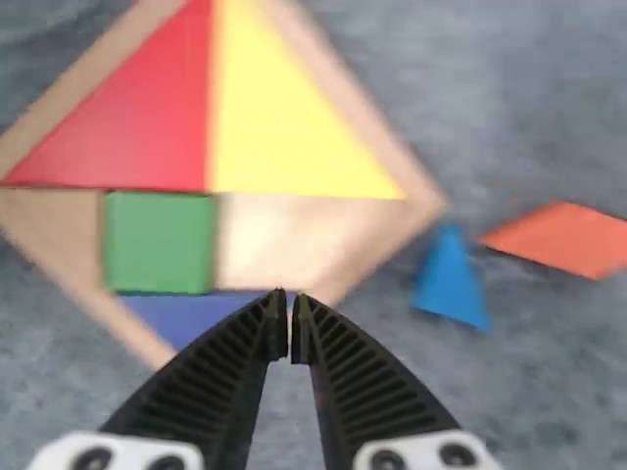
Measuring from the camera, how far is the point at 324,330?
0.386 feet

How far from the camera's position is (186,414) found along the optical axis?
0.08 meters

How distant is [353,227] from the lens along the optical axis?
16.8 centimetres

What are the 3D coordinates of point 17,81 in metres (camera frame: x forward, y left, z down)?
(0.148, 0.103, -0.052)

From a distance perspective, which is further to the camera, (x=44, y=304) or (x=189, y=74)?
(x=44, y=304)

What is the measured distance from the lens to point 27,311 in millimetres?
166

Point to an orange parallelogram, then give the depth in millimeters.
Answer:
(560,238), 169 millimeters

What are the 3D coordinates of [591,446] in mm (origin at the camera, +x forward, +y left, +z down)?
(199, -121, 96)

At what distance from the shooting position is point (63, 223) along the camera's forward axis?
15.6cm

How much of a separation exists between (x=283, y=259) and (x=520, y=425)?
0.13 m

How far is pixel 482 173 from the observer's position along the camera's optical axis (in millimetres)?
170

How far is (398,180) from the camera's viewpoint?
0.521ft

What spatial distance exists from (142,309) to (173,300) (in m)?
0.01

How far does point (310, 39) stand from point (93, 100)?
0.07 meters

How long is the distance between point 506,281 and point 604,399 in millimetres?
75

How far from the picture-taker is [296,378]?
0.596 ft

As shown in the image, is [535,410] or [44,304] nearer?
[44,304]

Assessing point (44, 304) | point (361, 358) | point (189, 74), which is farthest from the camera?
point (44, 304)
